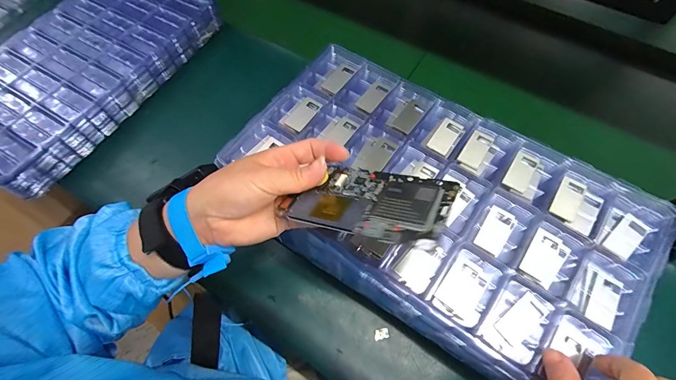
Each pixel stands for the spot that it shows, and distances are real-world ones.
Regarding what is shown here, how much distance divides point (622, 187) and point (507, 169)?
101 mm

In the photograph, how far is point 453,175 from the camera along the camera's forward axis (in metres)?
0.332

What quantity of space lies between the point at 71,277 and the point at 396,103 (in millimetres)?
337

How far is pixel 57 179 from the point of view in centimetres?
44.6

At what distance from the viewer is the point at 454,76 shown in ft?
1.881

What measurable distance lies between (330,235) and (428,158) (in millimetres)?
127

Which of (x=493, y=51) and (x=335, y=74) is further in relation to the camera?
(x=493, y=51)

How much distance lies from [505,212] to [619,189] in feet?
0.357

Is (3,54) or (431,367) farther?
(3,54)

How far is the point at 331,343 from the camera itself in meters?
0.365

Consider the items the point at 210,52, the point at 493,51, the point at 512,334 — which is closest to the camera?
the point at 512,334

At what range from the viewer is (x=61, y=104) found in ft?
1.501

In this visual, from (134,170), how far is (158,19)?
23.4cm

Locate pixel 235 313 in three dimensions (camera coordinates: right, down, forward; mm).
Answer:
(-136, 164, 451)

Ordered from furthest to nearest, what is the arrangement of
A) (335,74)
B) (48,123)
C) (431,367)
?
(48,123), (335,74), (431,367)

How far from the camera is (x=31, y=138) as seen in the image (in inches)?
17.08

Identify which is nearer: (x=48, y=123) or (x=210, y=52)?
(x=48, y=123)

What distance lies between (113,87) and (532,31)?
0.722 metres

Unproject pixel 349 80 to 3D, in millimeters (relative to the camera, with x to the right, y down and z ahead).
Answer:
(13, -125, 388)

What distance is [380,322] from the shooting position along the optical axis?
14.90 inches

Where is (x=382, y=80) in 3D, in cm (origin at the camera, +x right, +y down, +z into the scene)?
(5.1, -12.4, 38.8)

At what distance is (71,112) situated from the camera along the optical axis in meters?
0.462

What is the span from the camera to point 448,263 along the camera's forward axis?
0.965 ft
